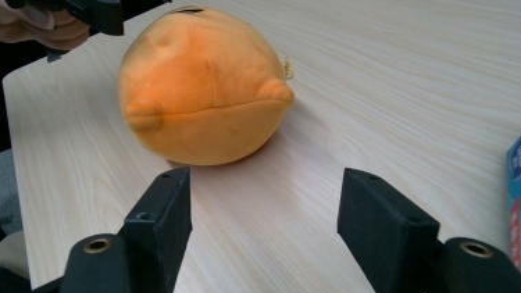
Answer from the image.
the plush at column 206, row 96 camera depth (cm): 18.6
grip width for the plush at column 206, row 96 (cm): 11.4
